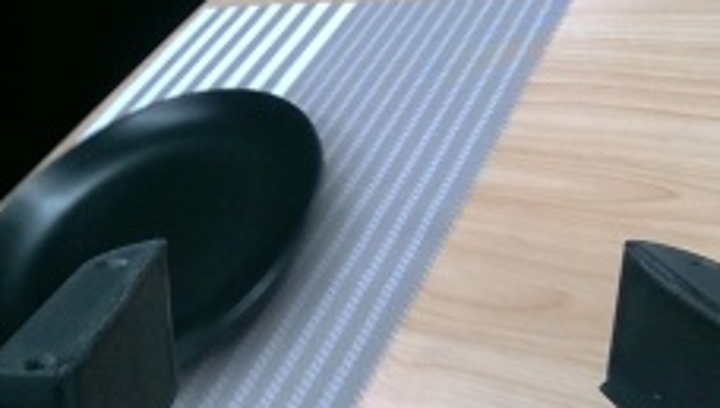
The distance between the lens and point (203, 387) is 0.29 metres.
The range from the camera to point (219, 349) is 0.30 metres.
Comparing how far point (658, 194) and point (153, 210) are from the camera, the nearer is point (658, 194).
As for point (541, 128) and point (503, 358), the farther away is point (541, 128).
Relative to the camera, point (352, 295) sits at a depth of 0.30 metres.
